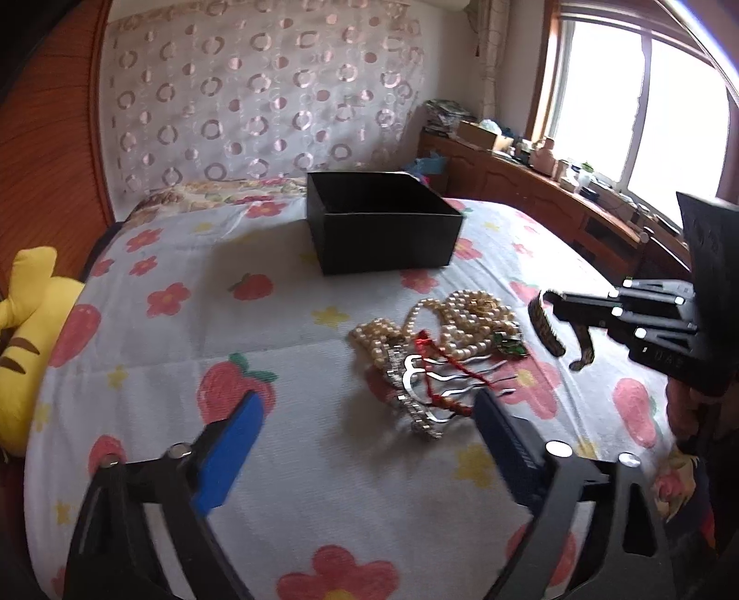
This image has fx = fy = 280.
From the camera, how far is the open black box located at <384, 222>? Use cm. It's roughly 21.7 centimetres from the lens.
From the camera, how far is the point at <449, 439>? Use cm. It's roughly 14.3 centimetres from the lens.
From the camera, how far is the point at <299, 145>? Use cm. It's roughly 173.6 centimetres from the lens.
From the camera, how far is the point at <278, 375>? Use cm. It's roughly 16.2 centimetres from the lens.
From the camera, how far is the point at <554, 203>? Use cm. It's roughly 113.7 centimetres from the lens.
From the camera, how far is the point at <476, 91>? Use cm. It's roughly 161.2 centimetres from the lens.
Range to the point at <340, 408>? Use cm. 15.2 centimetres or so.
